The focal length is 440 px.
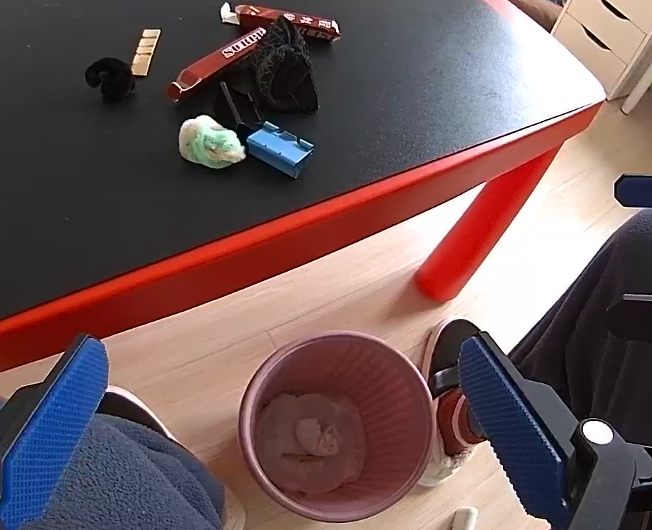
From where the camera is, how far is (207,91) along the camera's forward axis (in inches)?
10.21

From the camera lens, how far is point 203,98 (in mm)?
256

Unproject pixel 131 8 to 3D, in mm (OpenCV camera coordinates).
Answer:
(-160, -213, 296)

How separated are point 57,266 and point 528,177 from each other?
1.662 ft

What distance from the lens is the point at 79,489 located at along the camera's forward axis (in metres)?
0.126

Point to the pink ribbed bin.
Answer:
[336, 423]

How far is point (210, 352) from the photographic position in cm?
64.9

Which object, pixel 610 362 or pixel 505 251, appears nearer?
pixel 610 362

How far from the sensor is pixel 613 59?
1.211m

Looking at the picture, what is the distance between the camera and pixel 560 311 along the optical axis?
34.7 cm

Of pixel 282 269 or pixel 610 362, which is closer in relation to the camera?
pixel 282 269

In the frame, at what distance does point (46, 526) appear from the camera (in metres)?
0.106

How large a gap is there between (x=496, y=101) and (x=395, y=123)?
106 millimetres

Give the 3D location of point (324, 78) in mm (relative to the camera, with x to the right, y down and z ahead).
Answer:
(1, -129, 287)

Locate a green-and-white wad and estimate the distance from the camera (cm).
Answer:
(211, 143), 22.0 cm

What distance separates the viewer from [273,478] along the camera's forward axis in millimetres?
552

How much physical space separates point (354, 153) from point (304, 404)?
0.446 m

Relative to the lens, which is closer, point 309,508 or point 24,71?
point 24,71

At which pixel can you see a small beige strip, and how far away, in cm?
(145, 52), 26.5 cm

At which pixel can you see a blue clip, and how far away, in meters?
(279,152), 0.225 meters

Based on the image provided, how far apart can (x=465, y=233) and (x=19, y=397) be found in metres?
0.622

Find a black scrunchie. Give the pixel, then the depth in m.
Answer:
(111, 80), 0.232 m
